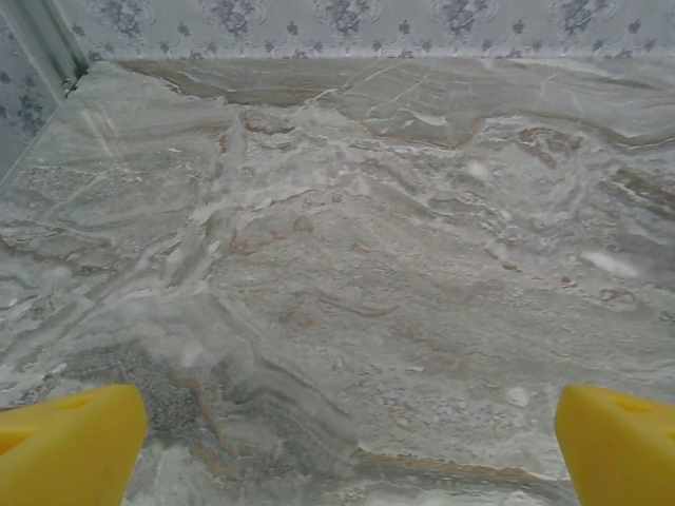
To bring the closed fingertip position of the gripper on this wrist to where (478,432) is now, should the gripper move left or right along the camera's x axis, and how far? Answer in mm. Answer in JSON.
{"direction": "right", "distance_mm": 68}

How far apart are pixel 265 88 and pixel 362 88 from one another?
0.292 feet

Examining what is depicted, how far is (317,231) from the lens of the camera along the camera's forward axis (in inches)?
10.92

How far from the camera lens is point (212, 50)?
0.426m

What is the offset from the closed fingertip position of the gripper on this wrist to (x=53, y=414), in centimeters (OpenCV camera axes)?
(-5.4, -0.5, -1.7)

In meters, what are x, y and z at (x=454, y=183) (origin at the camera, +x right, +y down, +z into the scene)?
(0.087, -0.051, 0.302)

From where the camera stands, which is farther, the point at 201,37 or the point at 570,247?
the point at 201,37

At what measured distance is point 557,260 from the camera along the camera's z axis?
260 millimetres

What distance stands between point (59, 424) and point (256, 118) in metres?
0.316

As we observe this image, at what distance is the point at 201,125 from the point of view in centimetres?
34.7

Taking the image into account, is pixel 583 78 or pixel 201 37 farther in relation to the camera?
pixel 201 37

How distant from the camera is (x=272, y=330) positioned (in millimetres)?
236

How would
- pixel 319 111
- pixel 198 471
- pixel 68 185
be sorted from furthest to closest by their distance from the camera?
1. pixel 319 111
2. pixel 68 185
3. pixel 198 471

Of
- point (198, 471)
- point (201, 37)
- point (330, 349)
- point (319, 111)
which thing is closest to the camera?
point (198, 471)

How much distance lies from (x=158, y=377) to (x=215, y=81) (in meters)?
0.284

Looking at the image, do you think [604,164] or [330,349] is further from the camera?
[604,164]

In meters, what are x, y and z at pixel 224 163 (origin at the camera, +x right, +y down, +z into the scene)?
(-0.086, -0.069, 0.319)

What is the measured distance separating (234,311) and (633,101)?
0.378 metres

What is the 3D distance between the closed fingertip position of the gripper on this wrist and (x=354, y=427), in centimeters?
12.2

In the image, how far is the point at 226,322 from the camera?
0.239 m

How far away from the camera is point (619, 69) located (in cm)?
38.9

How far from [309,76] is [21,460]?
38.4 cm

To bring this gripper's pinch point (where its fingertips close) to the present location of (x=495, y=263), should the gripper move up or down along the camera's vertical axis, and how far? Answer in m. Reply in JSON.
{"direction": "up", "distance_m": 0.028}

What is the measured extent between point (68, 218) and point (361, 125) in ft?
0.760

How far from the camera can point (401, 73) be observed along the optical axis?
390 millimetres

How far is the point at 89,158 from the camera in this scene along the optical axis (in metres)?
0.326

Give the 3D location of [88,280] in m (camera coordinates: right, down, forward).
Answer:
(-0.155, 0.017, 0.257)
